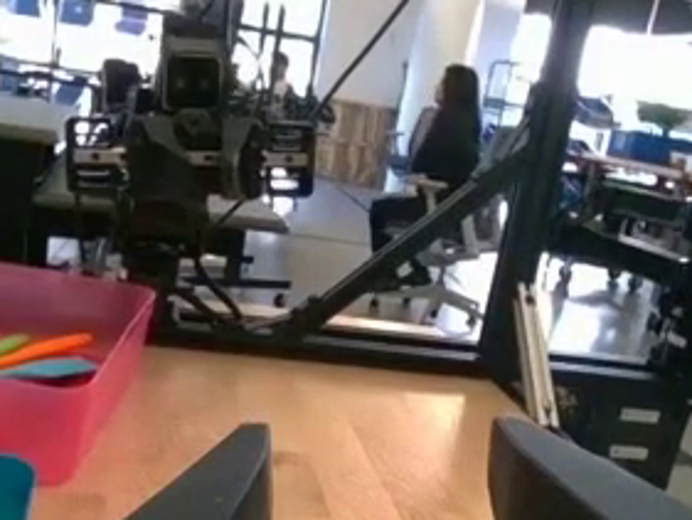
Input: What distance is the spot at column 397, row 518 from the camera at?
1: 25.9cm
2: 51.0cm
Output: 2
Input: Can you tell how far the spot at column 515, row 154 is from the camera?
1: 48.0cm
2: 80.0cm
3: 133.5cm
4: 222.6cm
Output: 2
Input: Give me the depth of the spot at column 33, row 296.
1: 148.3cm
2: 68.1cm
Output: 2
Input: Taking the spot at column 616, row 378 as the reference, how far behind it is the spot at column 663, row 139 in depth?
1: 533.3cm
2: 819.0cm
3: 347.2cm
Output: 3
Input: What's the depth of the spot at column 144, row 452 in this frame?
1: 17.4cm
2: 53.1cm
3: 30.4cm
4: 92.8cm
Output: 2
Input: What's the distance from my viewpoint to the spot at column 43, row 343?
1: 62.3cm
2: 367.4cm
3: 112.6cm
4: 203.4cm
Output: 1
